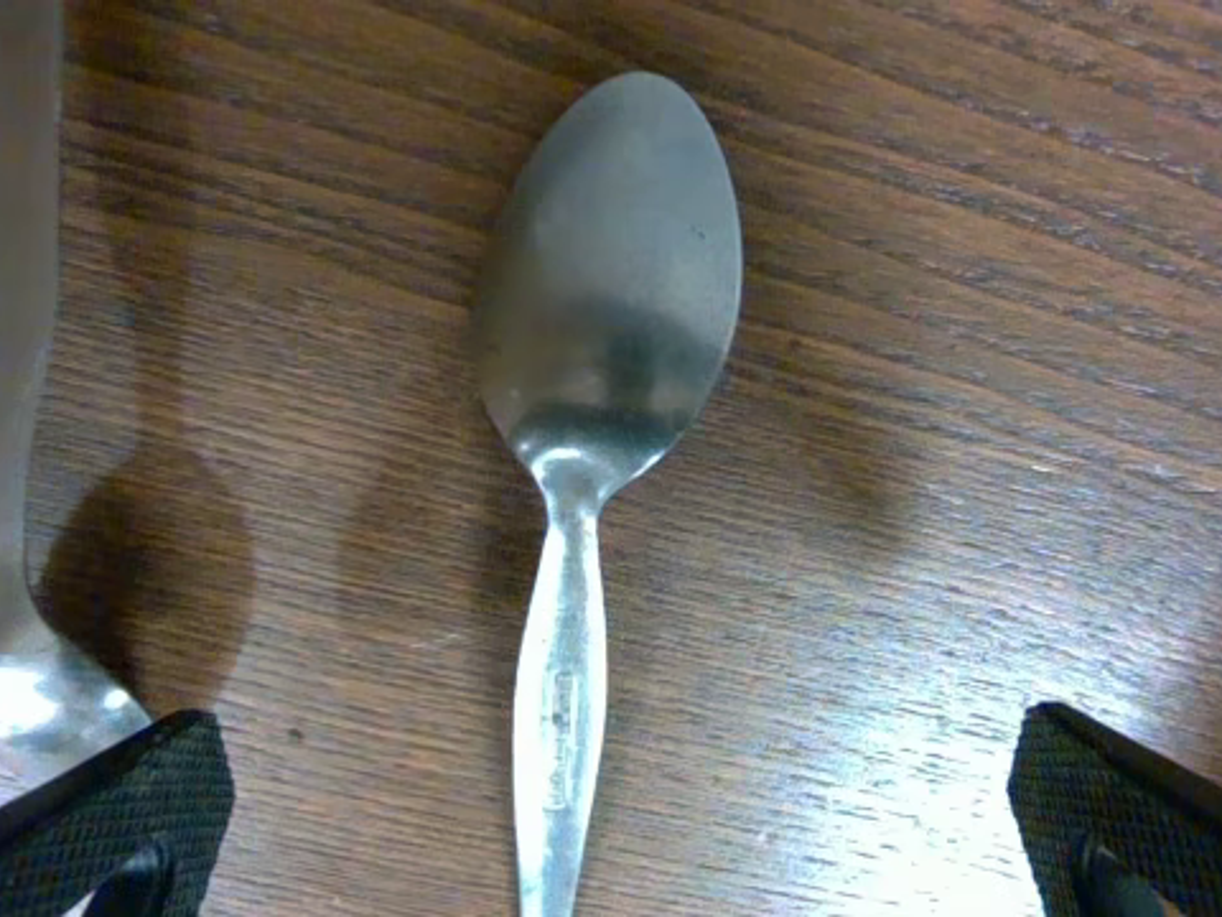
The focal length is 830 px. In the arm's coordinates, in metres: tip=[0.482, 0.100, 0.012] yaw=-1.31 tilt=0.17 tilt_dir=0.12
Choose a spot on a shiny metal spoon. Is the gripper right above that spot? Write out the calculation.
Shiny metal spoon: at (614, 266)
Going straight down, the gripper lands at: (616, 685)
Offset right in the image ≈ -0.001 m
Offset up in the image ≈ 0.055 m
Image right, in the arm's axes = (cos(yaw), sin(yaw)) = (cos(-1.31), sin(-1.31)) = (0.258, -0.966)
Image up, in the arm's axes = (-sin(yaw), cos(yaw)) = (0.966, 0.258)
Move = offset right × image right + offset up × image up = -0.001 × (0.258, -0.966) + 0.055 × (0.966, 0.258) = (0.053, 0.015) m
New position = tip + move = (0.482, 0.100) + (0.053, 0.015) = (0.535, 0.115) m
Distance to move = √(0.053² + 0.015²) = 0.055 m
Lined up (within 0.02 m)? 0.055 ≥ 0.02, so no
